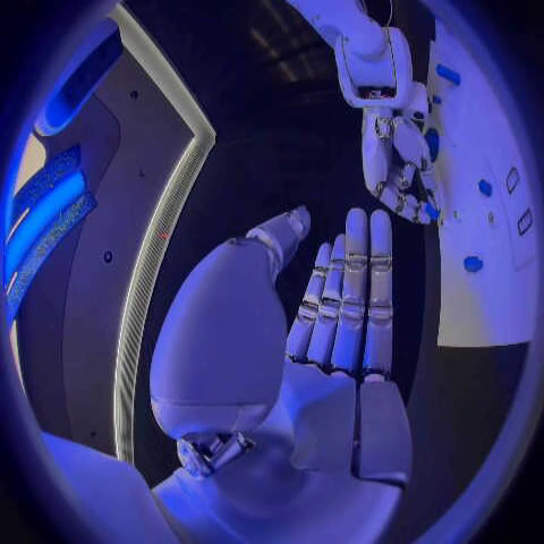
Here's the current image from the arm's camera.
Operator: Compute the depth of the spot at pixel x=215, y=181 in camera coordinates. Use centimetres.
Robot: 111.4 centimetres
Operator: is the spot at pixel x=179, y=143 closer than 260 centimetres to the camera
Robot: Yes
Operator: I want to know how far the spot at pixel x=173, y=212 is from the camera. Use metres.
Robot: 1.209 metres
